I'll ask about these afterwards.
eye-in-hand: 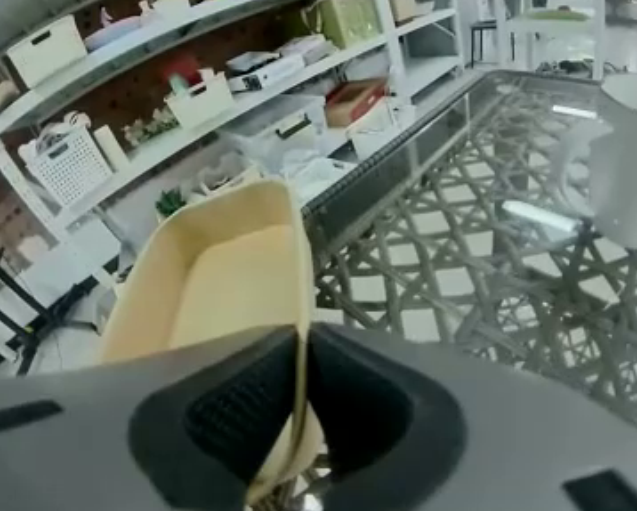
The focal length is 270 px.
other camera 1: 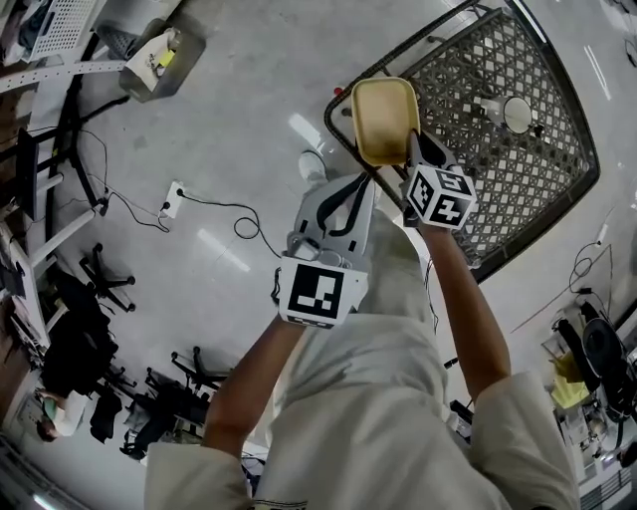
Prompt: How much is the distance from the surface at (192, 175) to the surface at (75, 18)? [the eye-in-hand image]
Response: Roughly 115 cm.

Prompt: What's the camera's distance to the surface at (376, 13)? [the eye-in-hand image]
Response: The surface at (376, 13) sits about 116 cm away.

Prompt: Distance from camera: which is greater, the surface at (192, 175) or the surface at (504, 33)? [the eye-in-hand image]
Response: The surface at (192, 175) sits farther back.

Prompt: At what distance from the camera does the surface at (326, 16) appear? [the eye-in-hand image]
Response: Depth: 105 cm.

